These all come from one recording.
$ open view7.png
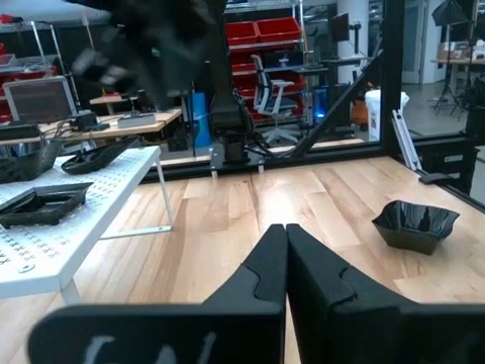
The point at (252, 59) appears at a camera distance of 3.93m.
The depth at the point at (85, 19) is 3.90m.
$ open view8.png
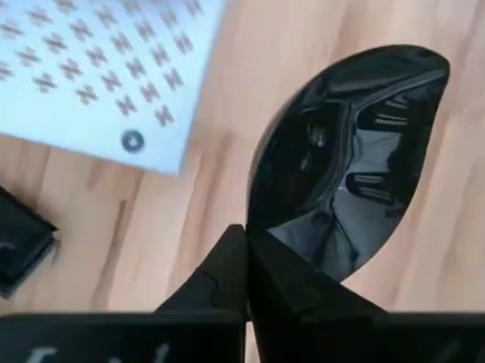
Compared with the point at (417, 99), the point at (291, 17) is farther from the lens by 0.18m.
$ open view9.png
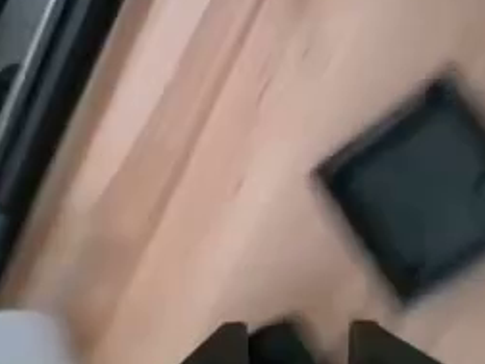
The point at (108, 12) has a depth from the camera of 0.29m.
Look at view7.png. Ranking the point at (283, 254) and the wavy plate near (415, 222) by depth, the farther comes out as the wavy plate near (415, 222).
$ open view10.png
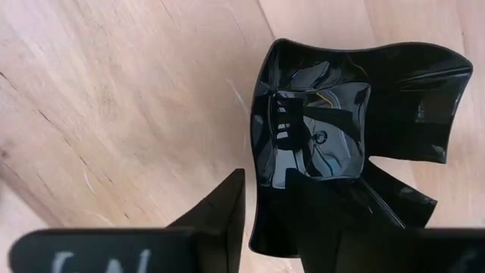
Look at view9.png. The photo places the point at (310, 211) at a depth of 0.25m.
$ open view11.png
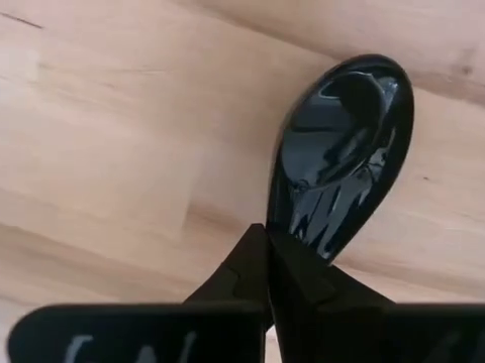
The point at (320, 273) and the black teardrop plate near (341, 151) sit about 0.04m from each other.
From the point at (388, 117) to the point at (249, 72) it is 0.05m.
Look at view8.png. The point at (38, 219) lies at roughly 0.25m from the camera.
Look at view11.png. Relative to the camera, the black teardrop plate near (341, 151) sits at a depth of 0.10m.
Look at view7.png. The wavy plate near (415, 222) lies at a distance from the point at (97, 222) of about 0.36m.
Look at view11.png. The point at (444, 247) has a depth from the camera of 0.13m.
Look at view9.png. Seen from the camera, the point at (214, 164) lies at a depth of 0.27m.
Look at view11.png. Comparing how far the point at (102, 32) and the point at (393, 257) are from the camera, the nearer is the point at (102, 32).
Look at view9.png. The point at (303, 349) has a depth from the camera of 0.22m.
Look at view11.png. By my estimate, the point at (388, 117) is 0.10m from the camera.
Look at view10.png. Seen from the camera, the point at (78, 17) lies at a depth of 0.09m.
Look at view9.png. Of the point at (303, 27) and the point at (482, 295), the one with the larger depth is the point at (303, 27).
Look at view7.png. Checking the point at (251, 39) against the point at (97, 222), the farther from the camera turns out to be the point at (251, 39).
